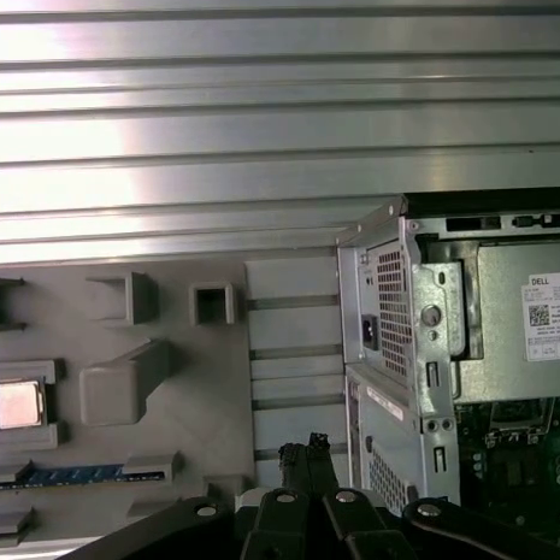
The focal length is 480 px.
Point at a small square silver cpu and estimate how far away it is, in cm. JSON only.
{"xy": [17, 398], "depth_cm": 35.0}
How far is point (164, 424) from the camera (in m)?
0.37
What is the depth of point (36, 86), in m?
0.38
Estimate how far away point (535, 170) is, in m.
0.41
